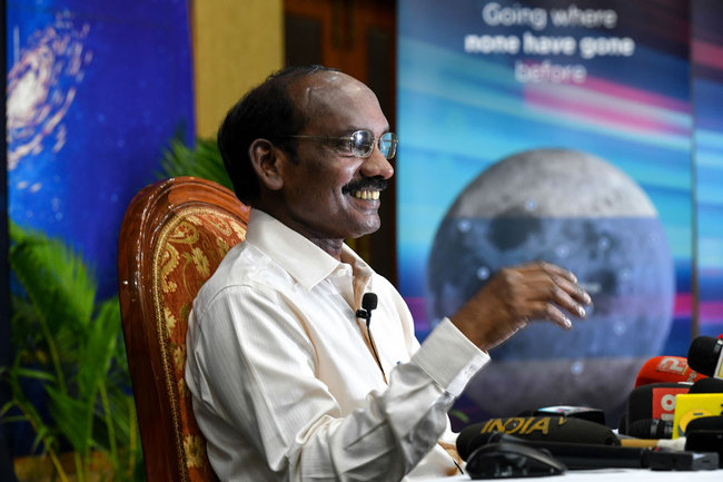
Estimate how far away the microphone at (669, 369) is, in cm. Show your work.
Opposite edges: (635, 381), (704, 375)
True size across the line of sight: about 8.9 cm
Size in pixels = sqrt((704 - 635)^2 + (381 - 375)^2) = 69 px
Focal length: about 2780 px
Distance from the camera = focal length * true size / size in pixels = 2780 * 8.9 / 69 = 358.6 cm
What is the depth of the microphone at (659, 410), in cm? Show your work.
Opposite edges: (619, 432), (691, 385)
True size across the line of sight: about 10.4 cm
Size in pixels = sqrt((691 - 619)^2 + (432 - 385)^2) = 86 px
Distance from the camera = focal length * true size / size in pixels = 2780 * 10.4 / 86 = 336.2 cm
